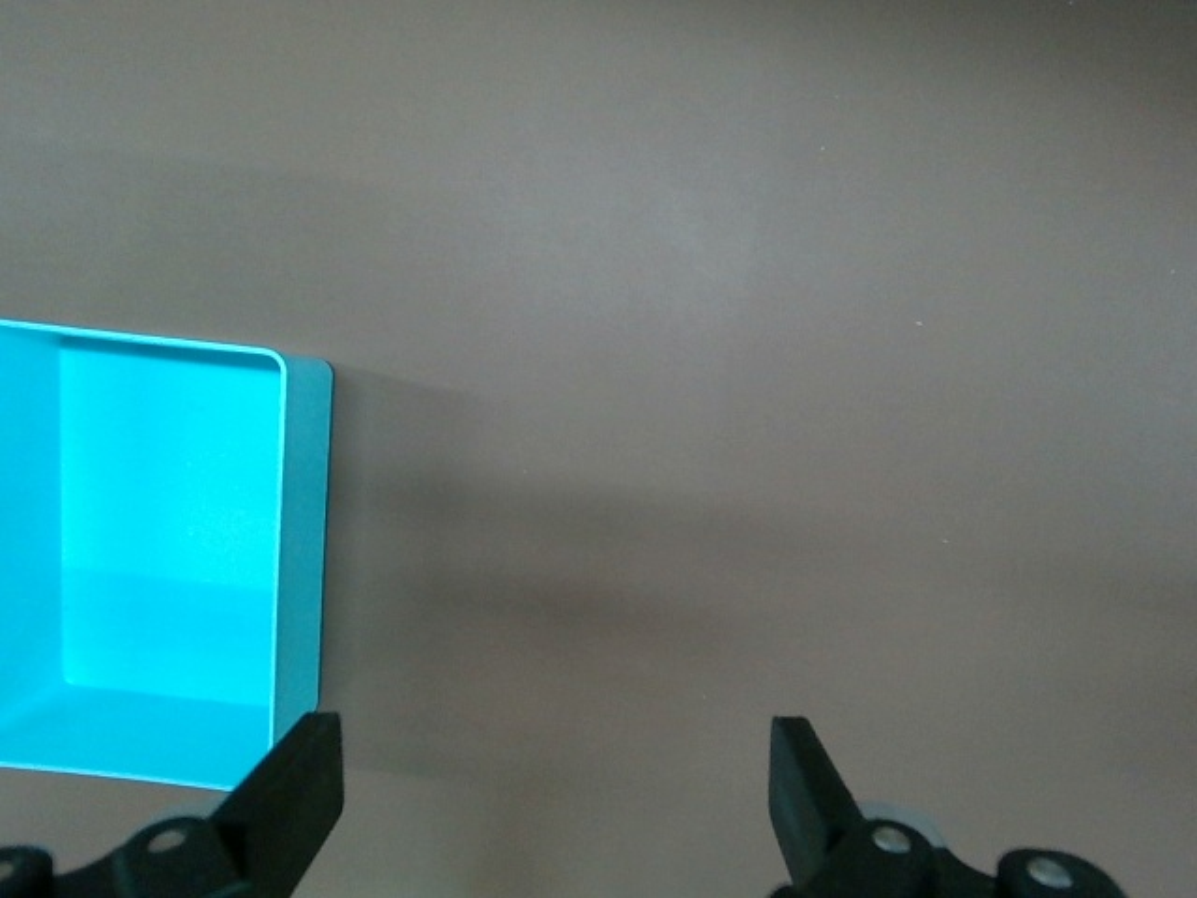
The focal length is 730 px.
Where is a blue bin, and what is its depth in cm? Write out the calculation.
Location: (163, 463)
Opposite edges: (147, 779), (166, 340)
Size in the image = sqrt((166 - 147)^2 + (779 - 340)^2) = 439 px
True size ≈ 33.4 cm
Distance = focal length * true size / size in the image = 730 * 33.4 / 439 = 55.5 cm
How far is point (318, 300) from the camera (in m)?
0.569
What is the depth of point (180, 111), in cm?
55.1
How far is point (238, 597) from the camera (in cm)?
60.4
